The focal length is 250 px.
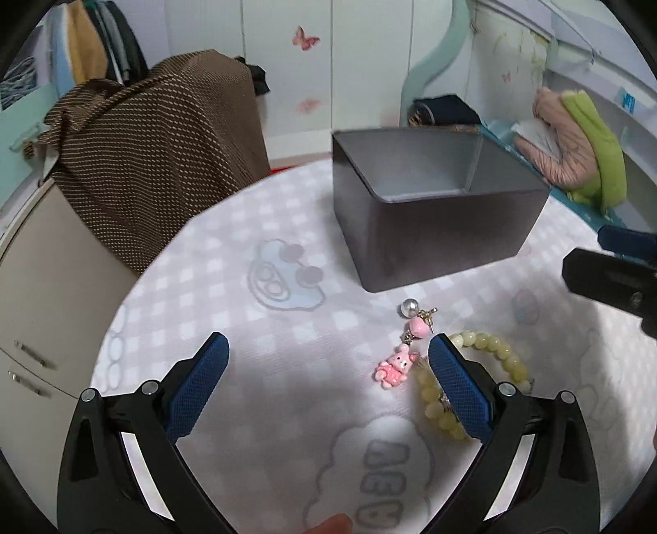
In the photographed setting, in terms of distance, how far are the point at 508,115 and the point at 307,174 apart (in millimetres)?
1755

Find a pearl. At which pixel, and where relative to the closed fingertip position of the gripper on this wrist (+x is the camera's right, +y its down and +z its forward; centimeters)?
[410,308], offset (4.7, -1.0, 0.8)

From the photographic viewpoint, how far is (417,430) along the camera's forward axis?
9.9 centimetres

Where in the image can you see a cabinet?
[72, 281]

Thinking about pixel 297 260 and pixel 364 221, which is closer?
pixel 364 221

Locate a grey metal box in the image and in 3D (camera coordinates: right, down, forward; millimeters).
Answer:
(435, 230), at (55, -18, 122)

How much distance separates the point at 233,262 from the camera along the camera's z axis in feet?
0.57

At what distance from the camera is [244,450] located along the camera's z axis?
94 mm

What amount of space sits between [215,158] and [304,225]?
37.6 cm

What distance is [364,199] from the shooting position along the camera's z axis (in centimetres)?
11.8

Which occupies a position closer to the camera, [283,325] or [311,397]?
[311,397]

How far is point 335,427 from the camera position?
103 millimetres

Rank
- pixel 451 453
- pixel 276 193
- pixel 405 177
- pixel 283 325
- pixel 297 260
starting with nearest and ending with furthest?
1. pixel 451 453
2. pixel 283 325
3. pixel 297 260
4. pixel 405 177
5. pixel 276 193

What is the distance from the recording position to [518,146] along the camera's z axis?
3.111ft

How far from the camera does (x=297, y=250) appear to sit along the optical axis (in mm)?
179

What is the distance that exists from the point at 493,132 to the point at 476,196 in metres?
1.54

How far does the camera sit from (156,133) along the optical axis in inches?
14.44

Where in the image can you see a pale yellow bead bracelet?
[499, 349]

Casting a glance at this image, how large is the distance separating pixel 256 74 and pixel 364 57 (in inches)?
20.84

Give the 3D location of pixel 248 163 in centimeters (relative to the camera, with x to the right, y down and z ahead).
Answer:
(-23.7, -29.8, 67.8)

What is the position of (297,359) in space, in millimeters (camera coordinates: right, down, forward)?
(-17, 51, 128)
